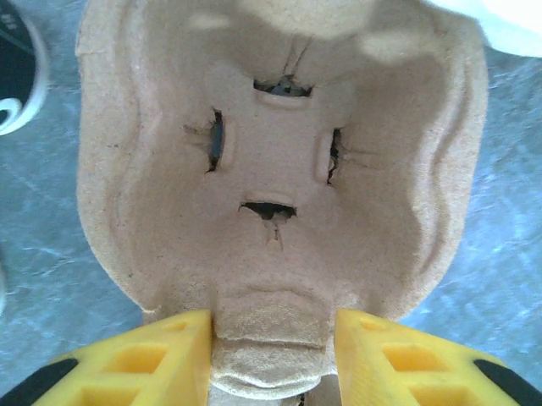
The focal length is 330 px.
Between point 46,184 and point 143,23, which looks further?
point 46,184

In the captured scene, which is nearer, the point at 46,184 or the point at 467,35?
the point at 467,35

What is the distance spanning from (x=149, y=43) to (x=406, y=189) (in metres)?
0.074

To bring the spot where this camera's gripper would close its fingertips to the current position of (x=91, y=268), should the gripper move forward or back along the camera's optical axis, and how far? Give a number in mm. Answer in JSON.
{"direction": "forward", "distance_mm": 62}

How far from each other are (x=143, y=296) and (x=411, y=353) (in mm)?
66

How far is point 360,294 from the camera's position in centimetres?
9.1

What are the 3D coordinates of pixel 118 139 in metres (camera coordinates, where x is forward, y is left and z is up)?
(0.078, 0.037, 0.014)

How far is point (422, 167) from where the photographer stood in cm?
8.4

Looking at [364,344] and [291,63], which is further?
[291,63]

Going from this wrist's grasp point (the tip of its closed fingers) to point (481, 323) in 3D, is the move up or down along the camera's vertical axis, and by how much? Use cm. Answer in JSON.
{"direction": "down", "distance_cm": 3.1}

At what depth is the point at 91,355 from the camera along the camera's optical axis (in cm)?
6.5

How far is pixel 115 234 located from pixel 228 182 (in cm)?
4.5

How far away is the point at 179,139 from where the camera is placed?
0.097 metres

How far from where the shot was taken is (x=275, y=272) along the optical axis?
0.288ft

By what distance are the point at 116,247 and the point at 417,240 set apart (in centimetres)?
7.6

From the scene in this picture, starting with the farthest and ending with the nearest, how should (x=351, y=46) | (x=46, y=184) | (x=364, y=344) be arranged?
(x=46, y=184) → (x=351, y=46) → (x=364, y=344)

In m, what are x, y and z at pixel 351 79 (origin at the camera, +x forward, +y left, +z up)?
(0.109, -0.025, 0.040)

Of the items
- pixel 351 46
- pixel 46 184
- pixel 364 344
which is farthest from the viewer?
pixel 46 184

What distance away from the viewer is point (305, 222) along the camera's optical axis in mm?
116

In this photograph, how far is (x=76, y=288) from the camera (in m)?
0.156

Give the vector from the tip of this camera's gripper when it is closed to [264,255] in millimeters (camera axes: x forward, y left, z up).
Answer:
(0, 3, 20)

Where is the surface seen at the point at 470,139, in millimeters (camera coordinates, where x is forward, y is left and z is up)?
(80, -48, 15)

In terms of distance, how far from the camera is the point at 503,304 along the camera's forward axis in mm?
177

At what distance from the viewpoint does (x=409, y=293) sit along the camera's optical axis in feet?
0.282

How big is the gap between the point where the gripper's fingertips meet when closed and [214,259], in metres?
0.025

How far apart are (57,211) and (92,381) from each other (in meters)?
0.118
